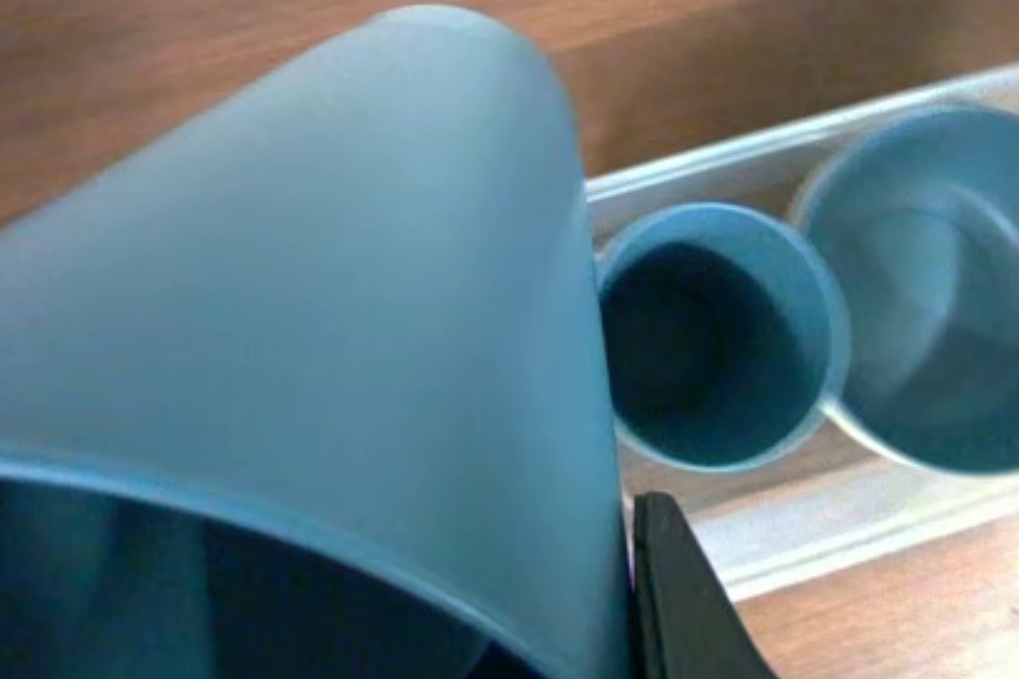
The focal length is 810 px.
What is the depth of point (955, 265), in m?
0.435
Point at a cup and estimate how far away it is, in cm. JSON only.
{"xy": [962, 220], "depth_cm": 43.6}
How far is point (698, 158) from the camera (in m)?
0.357
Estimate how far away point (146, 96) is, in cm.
44.7
